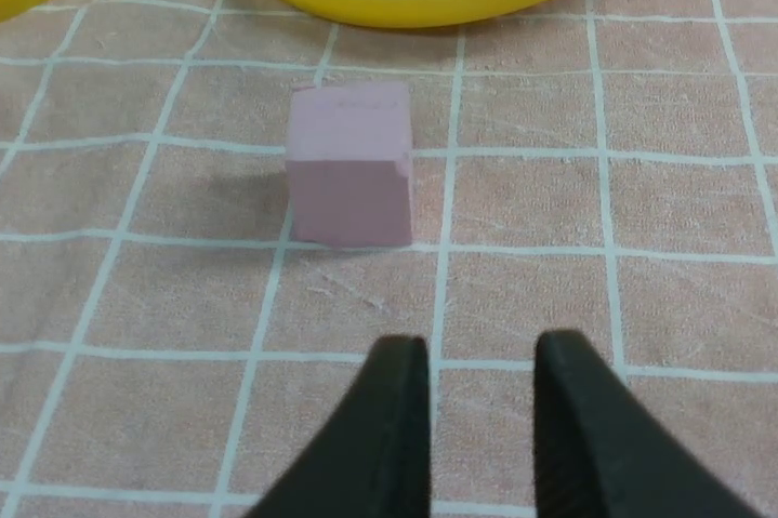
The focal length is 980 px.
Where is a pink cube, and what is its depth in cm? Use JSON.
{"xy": [347, 120], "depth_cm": 27.7}
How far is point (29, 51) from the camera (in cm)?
36.3
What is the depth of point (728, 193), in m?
0.302
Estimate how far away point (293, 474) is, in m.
0.084
